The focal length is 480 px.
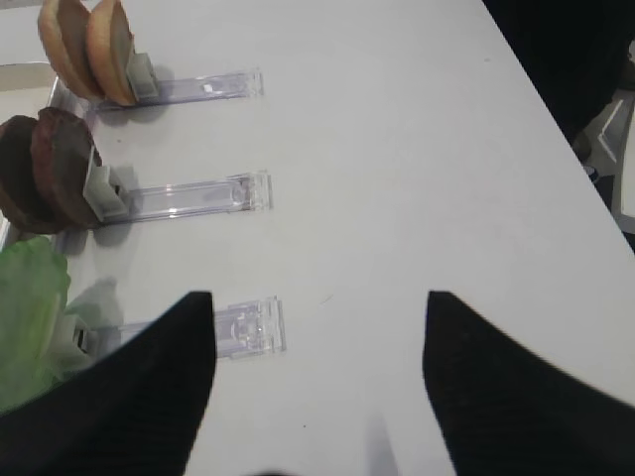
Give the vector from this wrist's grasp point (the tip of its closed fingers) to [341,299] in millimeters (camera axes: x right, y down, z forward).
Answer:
(15, 28, 211)

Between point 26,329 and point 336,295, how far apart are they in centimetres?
18.3

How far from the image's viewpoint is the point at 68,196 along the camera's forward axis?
0.32 meters

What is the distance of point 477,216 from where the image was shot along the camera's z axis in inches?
15.14

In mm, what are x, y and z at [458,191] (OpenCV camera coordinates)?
(114, -26, 400)

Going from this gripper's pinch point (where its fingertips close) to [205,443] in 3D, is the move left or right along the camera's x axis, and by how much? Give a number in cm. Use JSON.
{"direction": "left", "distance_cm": 6.5}

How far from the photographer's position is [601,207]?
394 mm

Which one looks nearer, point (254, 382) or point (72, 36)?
point (254, 382)

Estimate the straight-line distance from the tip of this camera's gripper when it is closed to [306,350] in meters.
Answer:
0.20

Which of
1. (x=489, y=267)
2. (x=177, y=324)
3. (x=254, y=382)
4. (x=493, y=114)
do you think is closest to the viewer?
(x=177, y=324)

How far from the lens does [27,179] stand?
31.0cm

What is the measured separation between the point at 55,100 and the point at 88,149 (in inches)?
4.57

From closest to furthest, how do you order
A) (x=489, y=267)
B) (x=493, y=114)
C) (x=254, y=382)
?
(x=254, y=382) → (x=489, y=267) → (x=493, y=114)

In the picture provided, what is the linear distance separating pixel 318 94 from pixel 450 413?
1.344ft

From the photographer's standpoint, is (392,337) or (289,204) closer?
(392,337)

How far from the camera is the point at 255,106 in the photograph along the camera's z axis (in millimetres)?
464

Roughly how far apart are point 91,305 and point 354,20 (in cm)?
41.1

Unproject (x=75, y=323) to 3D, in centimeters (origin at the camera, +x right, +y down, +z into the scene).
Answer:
(-13.9, 5.7, 27.7)

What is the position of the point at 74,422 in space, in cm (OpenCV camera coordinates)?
(-3.2, 2.6, 6.3)

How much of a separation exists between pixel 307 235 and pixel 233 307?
79mm

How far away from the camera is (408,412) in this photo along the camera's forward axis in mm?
291

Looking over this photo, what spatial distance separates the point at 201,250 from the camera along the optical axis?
359 millimetres

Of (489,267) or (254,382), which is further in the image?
(489,267)

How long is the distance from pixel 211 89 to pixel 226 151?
9.1cm

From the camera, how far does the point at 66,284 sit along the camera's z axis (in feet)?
0.95

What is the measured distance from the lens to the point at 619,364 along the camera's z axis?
310 mm

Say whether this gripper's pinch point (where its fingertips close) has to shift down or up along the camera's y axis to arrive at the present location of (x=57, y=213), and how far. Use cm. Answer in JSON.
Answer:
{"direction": "up", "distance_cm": 3.1}
